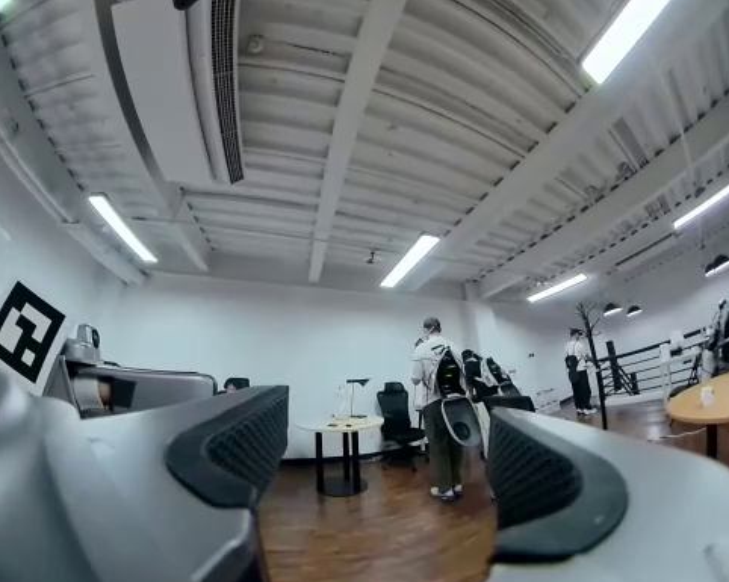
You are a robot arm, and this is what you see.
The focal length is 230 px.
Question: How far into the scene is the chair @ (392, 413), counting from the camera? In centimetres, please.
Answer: about 295.9 cm

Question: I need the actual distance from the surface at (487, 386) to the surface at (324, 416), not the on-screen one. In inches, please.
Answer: about 84.8 in

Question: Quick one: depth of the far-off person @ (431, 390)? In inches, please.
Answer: about 72.8 in

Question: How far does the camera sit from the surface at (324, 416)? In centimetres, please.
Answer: about 290.8 cm

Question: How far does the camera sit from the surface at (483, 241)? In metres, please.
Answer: about 2.945 m

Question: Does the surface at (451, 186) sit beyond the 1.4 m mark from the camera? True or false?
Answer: true

